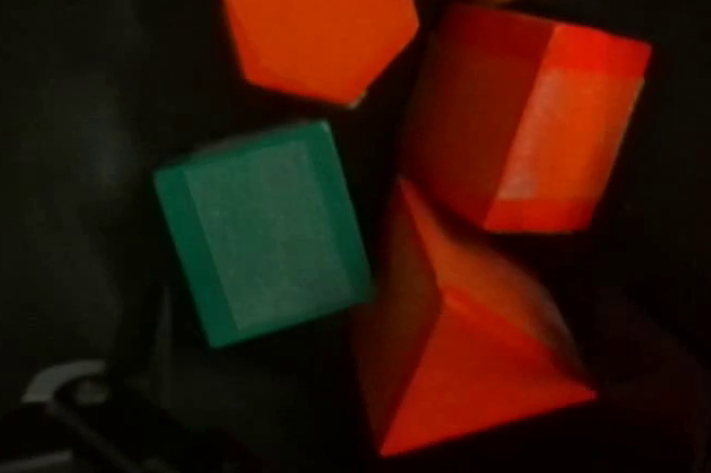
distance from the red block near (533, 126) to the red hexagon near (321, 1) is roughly 46 mm
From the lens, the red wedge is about 147 mm away.
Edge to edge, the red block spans 44 mm.
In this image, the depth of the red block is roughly 146 mm.
